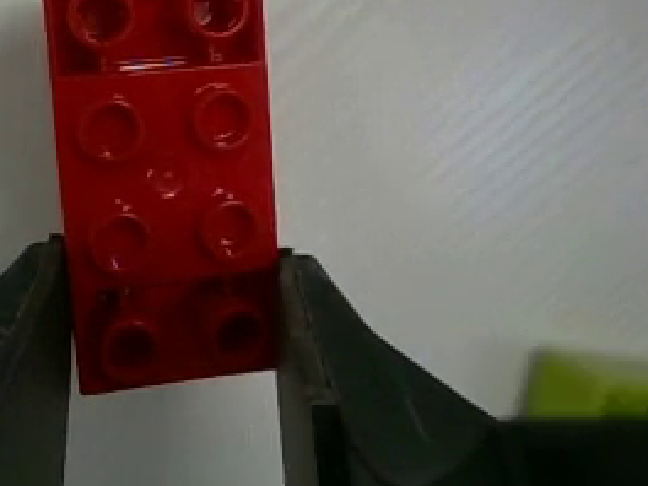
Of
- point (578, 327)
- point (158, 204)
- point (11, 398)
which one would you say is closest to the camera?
point (11, 398)

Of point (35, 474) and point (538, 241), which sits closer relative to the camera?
point (35, 474)

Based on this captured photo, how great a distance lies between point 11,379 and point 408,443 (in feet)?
0.145

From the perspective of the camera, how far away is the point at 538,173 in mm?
210

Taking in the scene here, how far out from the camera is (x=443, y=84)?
0.198m

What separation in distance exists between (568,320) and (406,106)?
0.062 metres

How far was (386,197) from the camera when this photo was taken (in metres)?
0.199

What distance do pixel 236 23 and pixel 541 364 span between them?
0.116 meters

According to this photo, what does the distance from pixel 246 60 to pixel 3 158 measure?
5.8 centimetres

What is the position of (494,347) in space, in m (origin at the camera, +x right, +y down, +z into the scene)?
(0.036, 0.022, 0.215)

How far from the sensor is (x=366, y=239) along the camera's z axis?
0.653 feet

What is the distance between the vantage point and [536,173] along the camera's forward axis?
21.0 centimetres

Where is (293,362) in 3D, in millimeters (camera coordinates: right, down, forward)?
(-4, 15, 122)

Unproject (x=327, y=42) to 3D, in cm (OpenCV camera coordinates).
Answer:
(0.1, -3.9, 18.7)

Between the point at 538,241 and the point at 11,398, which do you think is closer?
the point at 11,398

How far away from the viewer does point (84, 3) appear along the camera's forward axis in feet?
0.426

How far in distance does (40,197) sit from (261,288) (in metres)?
0.054

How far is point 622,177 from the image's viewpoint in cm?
21.7

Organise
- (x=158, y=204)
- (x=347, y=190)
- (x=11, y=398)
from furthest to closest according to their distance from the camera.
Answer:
(x=347, y=190) → (x=158, y=204) → (x=11, y=398)

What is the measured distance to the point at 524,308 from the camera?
21.6 centimetres

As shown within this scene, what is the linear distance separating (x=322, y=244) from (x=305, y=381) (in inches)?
3.69

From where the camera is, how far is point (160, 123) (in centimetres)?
13.5

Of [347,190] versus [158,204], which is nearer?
[158,204]
